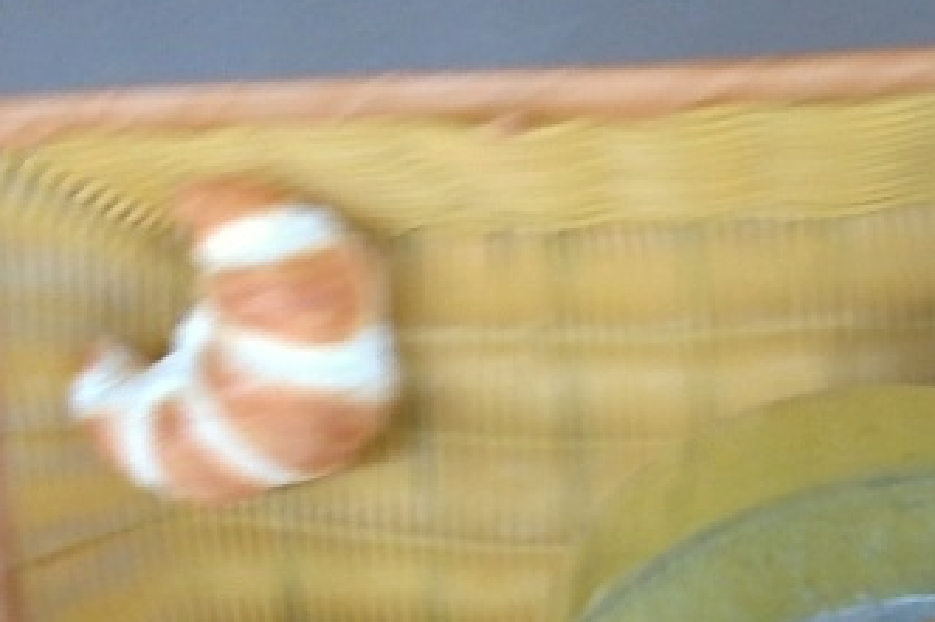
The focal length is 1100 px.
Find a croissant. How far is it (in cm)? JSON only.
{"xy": [271, 389], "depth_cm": 30.7}
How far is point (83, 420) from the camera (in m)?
0.329
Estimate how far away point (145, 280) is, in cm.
34.6
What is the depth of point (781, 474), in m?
0.127
